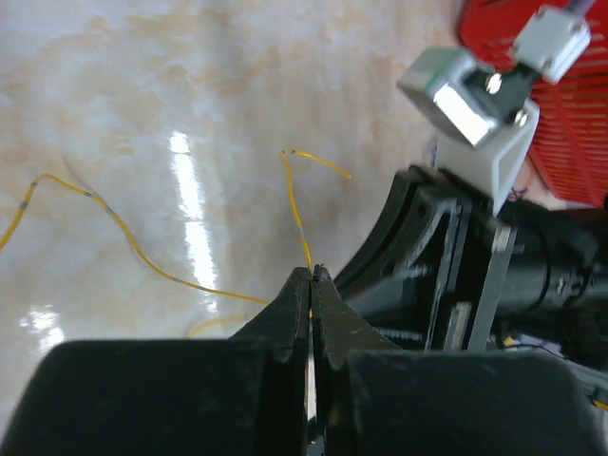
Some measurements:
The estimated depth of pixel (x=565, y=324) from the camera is 18 inches.
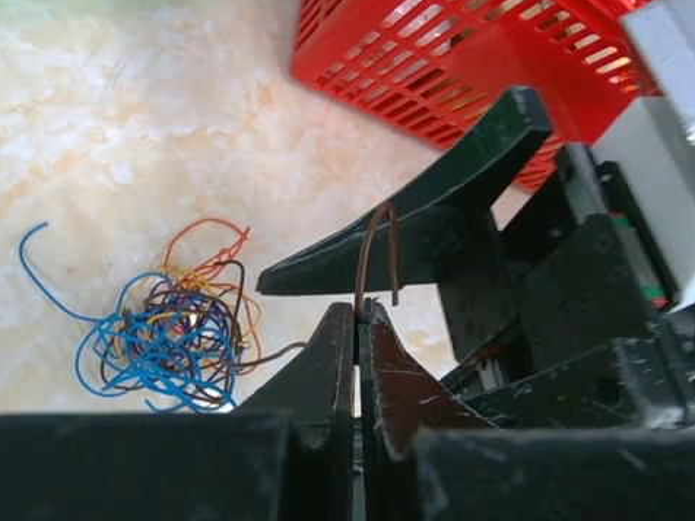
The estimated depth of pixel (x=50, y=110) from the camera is 14 inches.
